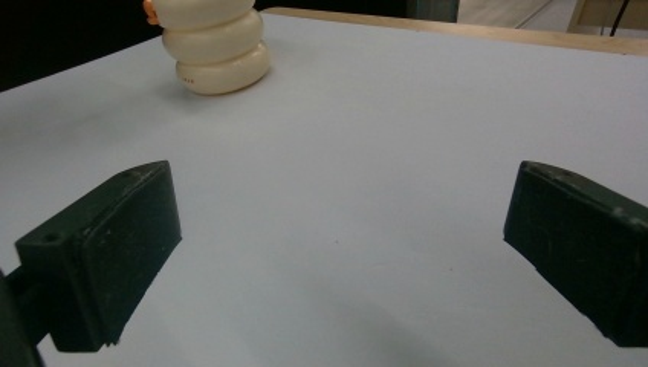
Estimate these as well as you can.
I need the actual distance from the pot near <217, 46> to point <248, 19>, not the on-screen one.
41 mm
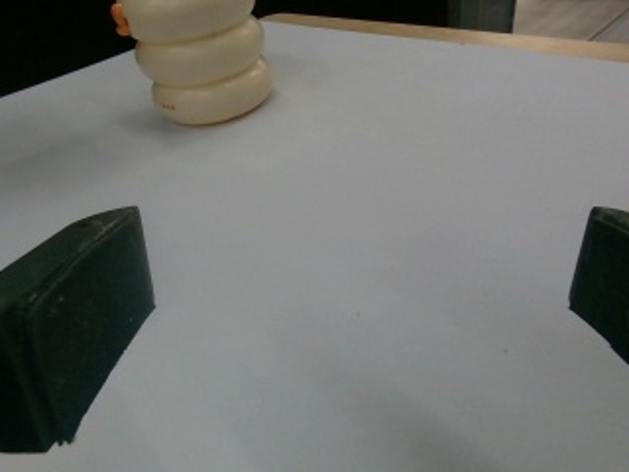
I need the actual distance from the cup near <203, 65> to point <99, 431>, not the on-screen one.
249 mm
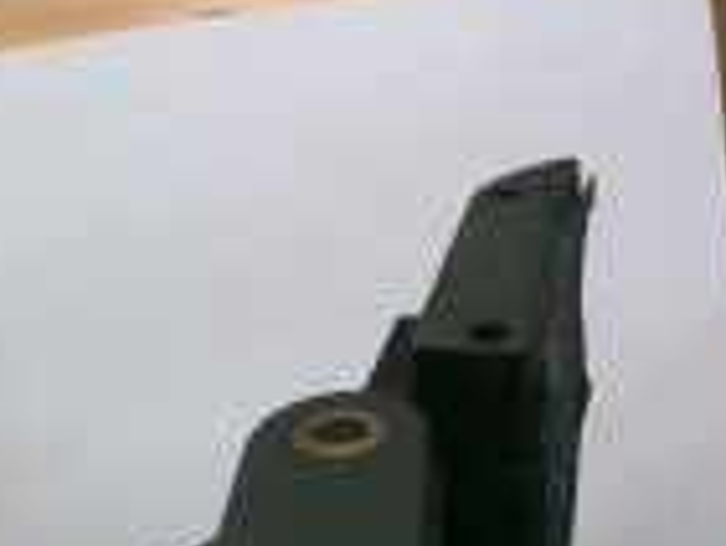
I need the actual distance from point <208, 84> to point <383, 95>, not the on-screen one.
63 mm
